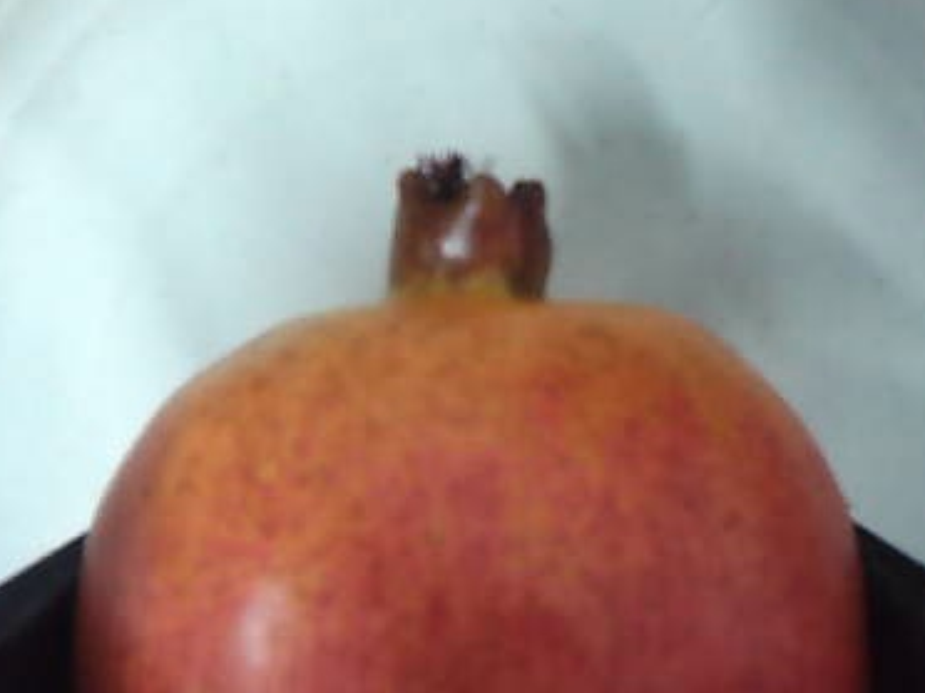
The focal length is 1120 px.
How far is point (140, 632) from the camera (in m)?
0.09
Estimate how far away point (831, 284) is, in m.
0.15
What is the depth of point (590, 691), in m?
0.08
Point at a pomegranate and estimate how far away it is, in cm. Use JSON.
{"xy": [471, 622], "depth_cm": 8.2}
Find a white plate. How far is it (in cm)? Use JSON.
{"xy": [21, 199], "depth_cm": 15.9}
